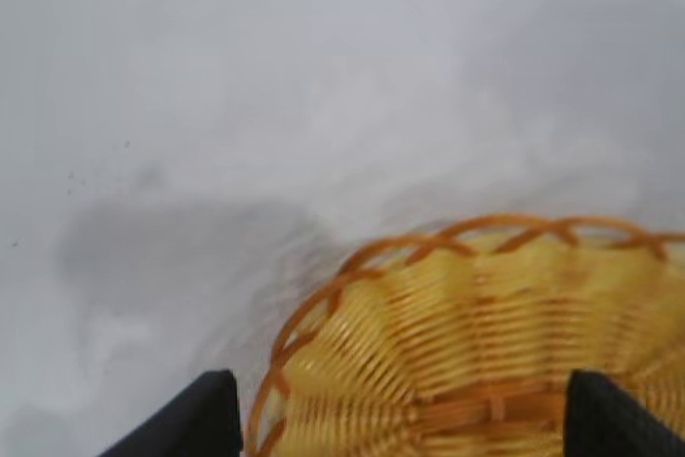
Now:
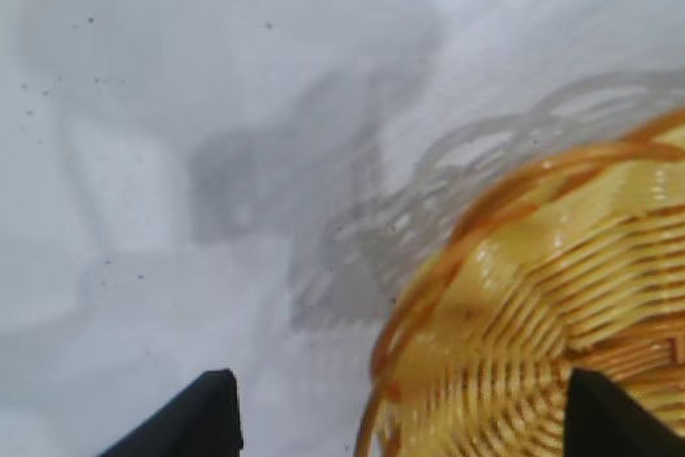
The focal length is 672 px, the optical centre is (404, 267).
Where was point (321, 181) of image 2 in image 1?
[256, 270]
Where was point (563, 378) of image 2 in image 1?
[410, 420]
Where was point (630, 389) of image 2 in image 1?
[458, 440]
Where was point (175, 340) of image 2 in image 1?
[123, 377]
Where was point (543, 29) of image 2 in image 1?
[417, 192]
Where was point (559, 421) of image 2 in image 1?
[407, 455]
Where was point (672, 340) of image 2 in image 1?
[488, 401]
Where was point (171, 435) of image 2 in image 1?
on the gripper
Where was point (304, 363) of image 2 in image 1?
hidden
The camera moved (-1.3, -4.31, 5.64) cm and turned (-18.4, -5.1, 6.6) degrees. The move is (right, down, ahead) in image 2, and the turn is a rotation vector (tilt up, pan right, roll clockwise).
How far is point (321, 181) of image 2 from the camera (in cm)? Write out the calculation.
Match in image 1: (256, 270)
Lens distortion: small
With the camera's turn undone = (256, 270) rotated by (18.4, 5.1, -6.6) degrees = (301, 63)
Disparity in y = 63 − 181 = -118 px
Pixels from centre = 63 − 267 = -204 px
Depth = (focal length × move down − pixels from centre × move ahead) / disparity = (672 × (-4.31) − (-204) × 5.64) / (-118) = (-2896.32 − (-1150.56)) / (-118) = -1745.76 / (-118) = 14.8 cm
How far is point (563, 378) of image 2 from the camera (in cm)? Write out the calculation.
Match in image 1: (410, 420)
Lens distortion: small
With the camera's turn undone = (410, 420) rotated by (18.4, 5.1, -6.6) degrees = (475, 197)
Disparity in y = 197 − 378 = -181 px
Pixels from centre = 197 − 267 = -70 px
Depth = (focal length × move down − pixels from centre × move ahead) / disparity = (672 × (-4.31) − (-70) × 5.64) / (-181) = (-2896.32 − (-394.8)) / (-181) = -2501.52 / (-181) = 13.8 cm
